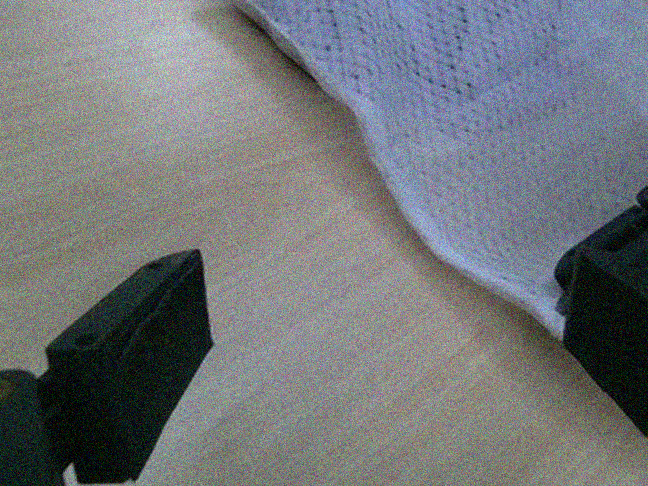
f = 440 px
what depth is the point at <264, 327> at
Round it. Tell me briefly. Approximately 17 centimetres.
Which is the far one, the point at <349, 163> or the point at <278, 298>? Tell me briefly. The point at <349, 163> is further away.
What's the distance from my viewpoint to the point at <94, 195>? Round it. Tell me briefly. Somewhere near 19 centimetres.
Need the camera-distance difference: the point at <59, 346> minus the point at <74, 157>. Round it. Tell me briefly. Depth difference is -13 centimetres.
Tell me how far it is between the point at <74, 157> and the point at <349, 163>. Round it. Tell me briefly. About 12 centimetres apart.
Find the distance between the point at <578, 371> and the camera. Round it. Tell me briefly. It's roughly 18 centimetres from the lens.
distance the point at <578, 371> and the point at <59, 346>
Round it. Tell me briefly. That's roughly 19 centimetres.
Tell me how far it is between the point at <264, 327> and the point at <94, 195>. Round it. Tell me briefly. About 9 centimetres apart.
